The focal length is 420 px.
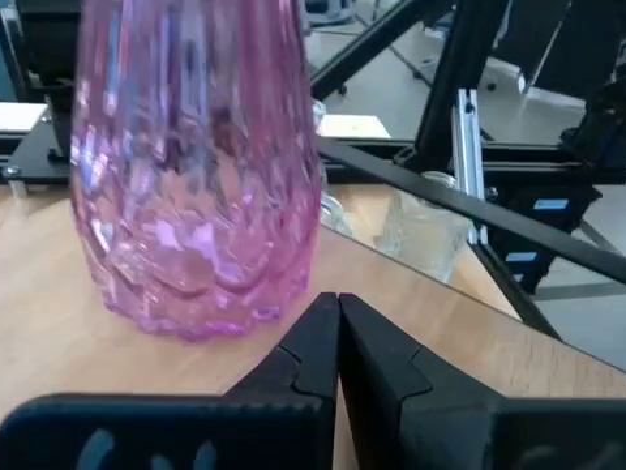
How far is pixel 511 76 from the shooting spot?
365.1 cm

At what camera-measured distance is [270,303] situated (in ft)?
0.36

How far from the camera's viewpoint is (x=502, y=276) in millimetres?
380

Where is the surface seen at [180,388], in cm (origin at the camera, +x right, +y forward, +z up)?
(-3.3, 10.3, -3.8)

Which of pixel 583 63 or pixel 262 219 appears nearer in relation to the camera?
pixel 262 219

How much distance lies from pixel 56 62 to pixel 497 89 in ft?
12.57

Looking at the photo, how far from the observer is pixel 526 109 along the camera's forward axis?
3277 mm

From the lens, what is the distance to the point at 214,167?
0.09m

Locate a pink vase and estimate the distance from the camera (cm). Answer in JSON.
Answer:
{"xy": [193, 170], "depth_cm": 9.0}

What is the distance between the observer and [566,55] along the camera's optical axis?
3405mm

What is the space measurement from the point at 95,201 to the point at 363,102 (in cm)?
291.4

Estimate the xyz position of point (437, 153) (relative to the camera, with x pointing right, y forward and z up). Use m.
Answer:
(0.133, 0.458, 0.088)

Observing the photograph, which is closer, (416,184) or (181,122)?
(181,122)

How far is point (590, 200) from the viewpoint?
21.85 inches

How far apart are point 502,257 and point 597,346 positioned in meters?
1.21

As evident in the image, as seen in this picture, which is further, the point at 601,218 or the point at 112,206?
the point at 601,218

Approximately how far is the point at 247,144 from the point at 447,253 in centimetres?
27.4

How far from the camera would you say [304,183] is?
103 mm
